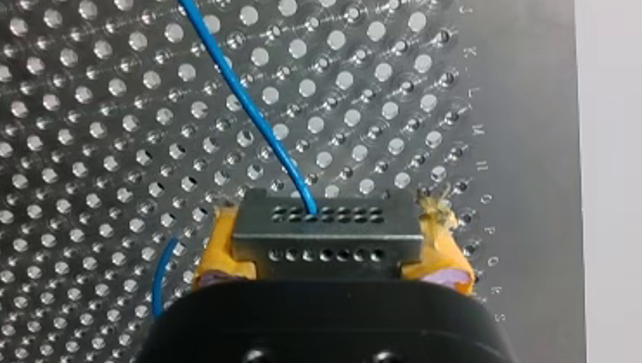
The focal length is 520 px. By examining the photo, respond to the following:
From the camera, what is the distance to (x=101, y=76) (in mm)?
282

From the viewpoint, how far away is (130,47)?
27.4cm

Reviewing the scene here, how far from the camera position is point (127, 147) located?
0.297m

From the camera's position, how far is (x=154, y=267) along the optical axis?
1.069ft

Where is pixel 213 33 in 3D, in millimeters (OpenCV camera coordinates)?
(-55, -75, 268)

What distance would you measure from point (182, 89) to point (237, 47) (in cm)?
3.9

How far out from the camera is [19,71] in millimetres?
285

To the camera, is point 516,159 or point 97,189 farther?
point 97,189

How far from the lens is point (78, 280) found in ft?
1.104

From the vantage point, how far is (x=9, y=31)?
0.908 ft

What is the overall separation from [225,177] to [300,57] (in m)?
0.082

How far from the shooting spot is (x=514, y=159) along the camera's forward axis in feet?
0.911

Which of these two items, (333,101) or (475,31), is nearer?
(475,31)

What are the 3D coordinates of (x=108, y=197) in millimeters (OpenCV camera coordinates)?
(-127, 10, 310)

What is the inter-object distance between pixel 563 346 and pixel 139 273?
0.270m

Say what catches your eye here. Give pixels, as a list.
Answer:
- small stiff connector (327, 216)

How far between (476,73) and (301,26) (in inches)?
3.58
